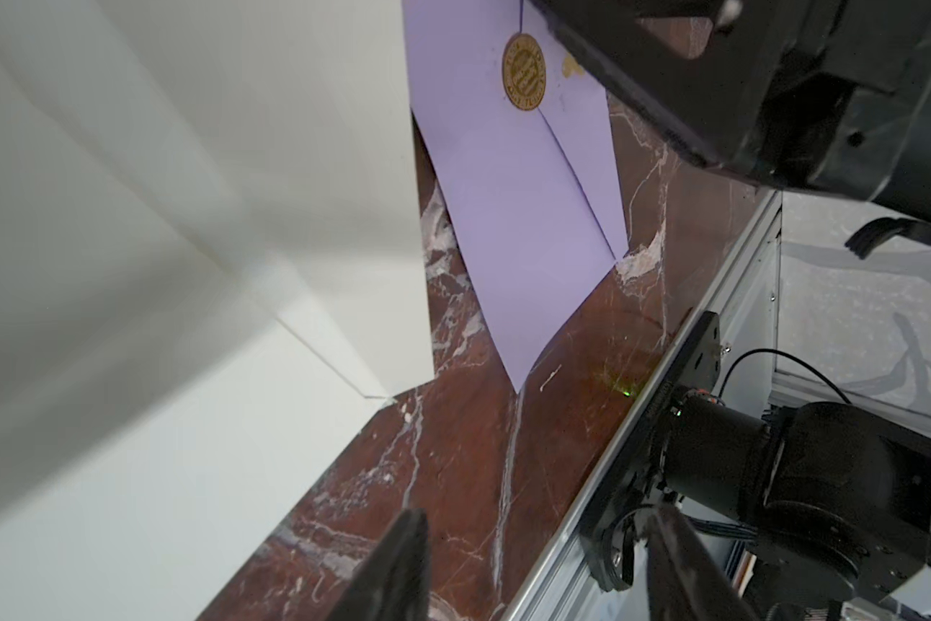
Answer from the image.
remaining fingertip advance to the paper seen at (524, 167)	13cm
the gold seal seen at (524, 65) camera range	19cm
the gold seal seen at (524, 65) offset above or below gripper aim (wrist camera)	Up by 7cm
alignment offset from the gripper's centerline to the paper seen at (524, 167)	Left by 1cm, up by 3cm
